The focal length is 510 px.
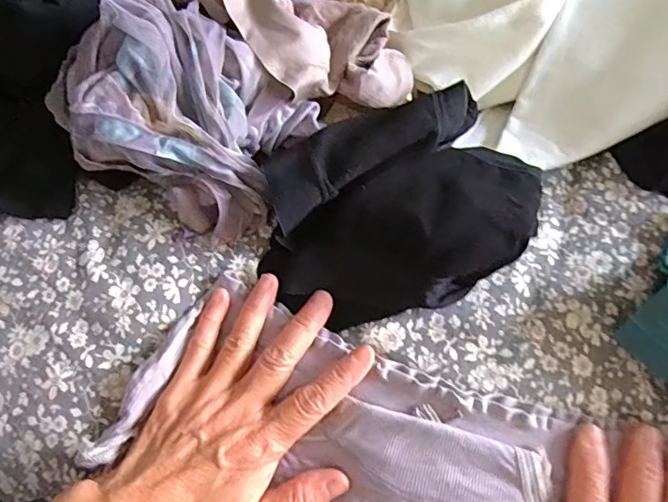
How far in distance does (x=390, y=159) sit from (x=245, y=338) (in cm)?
14.0

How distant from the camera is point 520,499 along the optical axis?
0.879 feet

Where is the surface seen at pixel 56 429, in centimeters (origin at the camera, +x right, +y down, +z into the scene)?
(-16.4, 10.5, 30.3)

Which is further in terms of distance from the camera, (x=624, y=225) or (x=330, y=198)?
(x=624, y=225)

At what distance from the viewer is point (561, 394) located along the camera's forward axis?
287mm

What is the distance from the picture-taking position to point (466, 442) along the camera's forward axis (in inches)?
10.72

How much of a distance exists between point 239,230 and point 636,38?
289mm

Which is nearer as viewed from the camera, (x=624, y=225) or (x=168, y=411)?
(x=168, y=411)

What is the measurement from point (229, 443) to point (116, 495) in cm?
6.1

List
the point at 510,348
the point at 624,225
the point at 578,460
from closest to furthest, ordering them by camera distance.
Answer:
the point at 578,460 < the point at 510,348 < the point at 624,225

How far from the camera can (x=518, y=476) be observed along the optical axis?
26.8 centimetres

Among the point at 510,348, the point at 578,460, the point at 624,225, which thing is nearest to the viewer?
the point at 578,460

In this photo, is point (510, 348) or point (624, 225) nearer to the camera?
point (510, 348)

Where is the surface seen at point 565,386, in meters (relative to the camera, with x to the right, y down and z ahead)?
(0.130, 0.076, 0.288)

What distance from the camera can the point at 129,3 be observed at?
29.9 cm

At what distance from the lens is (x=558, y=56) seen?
1.157ft

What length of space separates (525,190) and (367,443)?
0.567 ft

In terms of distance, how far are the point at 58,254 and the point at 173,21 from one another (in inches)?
6.43

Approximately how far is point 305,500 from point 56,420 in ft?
0.510

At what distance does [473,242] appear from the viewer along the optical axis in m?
0.281

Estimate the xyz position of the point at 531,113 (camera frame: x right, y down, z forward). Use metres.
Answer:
(0.142, -0.099, 0.369)

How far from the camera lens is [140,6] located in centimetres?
29.7

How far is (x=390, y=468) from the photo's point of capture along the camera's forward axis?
0.906ft
